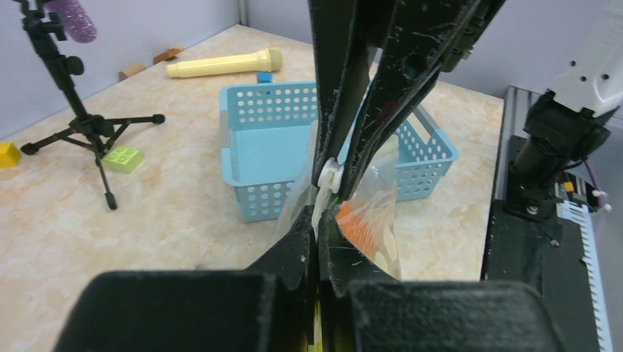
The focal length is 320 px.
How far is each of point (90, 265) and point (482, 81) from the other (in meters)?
0.823

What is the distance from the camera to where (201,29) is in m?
0.805

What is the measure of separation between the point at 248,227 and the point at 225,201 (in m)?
0.056

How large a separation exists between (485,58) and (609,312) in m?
0.556

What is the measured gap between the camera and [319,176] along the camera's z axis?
0.151 m

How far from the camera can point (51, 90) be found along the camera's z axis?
553mm

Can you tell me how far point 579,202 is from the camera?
18.73 inches

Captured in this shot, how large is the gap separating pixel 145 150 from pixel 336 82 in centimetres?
46.3

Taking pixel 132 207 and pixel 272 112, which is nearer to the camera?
pixel 132 207

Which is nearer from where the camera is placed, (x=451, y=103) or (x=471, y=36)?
(x=471, y=36)

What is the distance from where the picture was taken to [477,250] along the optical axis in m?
0.407

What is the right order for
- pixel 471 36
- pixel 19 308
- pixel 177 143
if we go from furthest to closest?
1. pixel 177 143
2. pixel 19 308
3. pixel 471 36

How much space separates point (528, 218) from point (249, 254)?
0.383 meters

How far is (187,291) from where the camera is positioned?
0.033 m

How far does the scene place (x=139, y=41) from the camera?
67.2 centimetres

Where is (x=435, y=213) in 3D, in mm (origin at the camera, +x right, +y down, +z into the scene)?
(167, 53, 445)

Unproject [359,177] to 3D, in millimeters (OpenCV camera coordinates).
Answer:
(21, 1, 153)

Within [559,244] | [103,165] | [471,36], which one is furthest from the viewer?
[103,165]

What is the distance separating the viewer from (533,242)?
41.6cm

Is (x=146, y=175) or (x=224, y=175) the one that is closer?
(x=224, y=175)

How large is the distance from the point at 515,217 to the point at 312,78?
18.37 inches

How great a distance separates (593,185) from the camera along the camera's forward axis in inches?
19.61

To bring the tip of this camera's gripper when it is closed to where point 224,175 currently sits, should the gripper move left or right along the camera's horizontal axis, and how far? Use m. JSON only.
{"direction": "left", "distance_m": 0.102}

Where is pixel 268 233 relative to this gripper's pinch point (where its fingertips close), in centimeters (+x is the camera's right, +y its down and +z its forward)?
(-6.1, 5.4, 25.3)

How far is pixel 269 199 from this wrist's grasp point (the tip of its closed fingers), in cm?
23.8

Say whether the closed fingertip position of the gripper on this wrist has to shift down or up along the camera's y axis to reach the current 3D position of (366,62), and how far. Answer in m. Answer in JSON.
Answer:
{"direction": "up", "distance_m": 0.065}

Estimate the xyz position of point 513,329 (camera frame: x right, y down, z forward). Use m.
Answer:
(0.019, 0.015, 0.030)
